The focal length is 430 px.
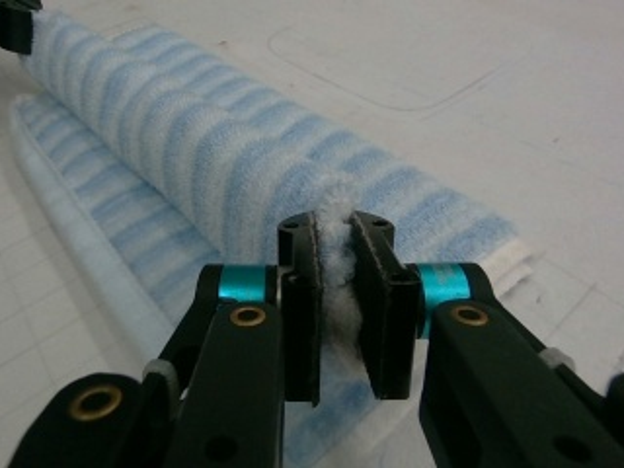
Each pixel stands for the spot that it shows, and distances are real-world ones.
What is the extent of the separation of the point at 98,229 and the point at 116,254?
1.8 cm

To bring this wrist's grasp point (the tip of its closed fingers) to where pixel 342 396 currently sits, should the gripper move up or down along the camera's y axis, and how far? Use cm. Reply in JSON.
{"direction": "down", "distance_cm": 3.2}

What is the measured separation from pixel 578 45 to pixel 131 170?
280 millimetres

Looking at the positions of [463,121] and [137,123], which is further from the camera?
[463,121]

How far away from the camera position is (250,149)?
0.151m

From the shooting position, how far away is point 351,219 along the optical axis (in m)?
0.102

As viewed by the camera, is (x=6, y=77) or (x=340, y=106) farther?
(x=6, y=77)

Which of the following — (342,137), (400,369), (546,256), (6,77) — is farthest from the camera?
(6,77)

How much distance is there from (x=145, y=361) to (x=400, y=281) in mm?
102

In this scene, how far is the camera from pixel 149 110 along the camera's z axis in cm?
18.0

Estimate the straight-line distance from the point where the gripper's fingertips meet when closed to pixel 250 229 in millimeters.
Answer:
34

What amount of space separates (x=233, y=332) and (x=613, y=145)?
22.0 cm

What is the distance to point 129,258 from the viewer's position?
173 millimetres

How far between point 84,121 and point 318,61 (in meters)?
0.149

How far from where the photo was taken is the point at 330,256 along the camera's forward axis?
3.76 inches

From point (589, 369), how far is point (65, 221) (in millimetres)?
211

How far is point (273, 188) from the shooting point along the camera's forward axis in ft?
0.407

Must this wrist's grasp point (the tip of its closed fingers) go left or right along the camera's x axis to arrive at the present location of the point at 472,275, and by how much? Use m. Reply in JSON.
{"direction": "right", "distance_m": 0.028}

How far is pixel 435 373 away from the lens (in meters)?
0.071

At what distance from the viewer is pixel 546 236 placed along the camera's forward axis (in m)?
0.173

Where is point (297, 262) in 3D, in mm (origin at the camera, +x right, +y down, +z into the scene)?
(-3, 5, 81)

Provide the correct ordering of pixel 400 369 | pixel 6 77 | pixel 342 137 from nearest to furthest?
1. pixel 400 369
2. pixel 342 137
3. pixel 6 77

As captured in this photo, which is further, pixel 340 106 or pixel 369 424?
pixel 340 106

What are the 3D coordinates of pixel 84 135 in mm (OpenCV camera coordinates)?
(-125, -54, 225)

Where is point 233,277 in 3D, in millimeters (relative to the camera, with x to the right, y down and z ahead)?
(-15, 8, 81)

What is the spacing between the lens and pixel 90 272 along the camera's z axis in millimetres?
169

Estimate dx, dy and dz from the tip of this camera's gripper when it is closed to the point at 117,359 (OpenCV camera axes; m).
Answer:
(-0.070, 0.037, 0.030)
